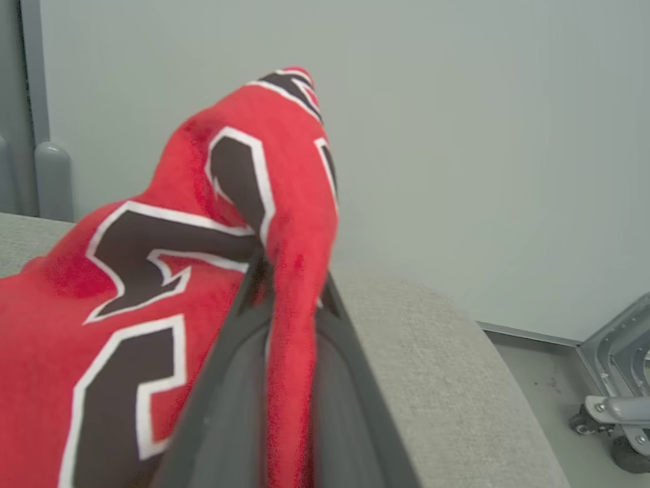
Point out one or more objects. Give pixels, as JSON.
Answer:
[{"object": "caster", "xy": [632, 455]}, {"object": "garment", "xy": [10, 368]}]

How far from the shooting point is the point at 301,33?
0.41 m

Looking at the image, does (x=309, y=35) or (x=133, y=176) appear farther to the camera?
(x=133, y=176)

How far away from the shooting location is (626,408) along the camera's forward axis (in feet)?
2.21

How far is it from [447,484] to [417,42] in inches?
15.71

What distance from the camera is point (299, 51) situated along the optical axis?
419 millimetres

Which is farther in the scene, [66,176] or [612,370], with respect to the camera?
[612,370]

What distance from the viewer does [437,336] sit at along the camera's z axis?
0.978ft

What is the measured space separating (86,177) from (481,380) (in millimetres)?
489

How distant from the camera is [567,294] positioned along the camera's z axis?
772 millimetres

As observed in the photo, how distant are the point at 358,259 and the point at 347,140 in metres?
0.21

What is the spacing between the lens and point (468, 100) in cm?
48.4

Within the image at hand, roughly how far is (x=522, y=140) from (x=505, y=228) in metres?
0.15

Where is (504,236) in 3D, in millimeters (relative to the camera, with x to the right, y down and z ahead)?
(275, -12, 649)

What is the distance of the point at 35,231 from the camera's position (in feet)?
0.81

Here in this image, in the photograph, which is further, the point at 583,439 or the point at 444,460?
the point at 583,439

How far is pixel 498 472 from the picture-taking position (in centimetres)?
23.3

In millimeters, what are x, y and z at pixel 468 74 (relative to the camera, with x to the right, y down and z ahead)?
(159, -190, 460)
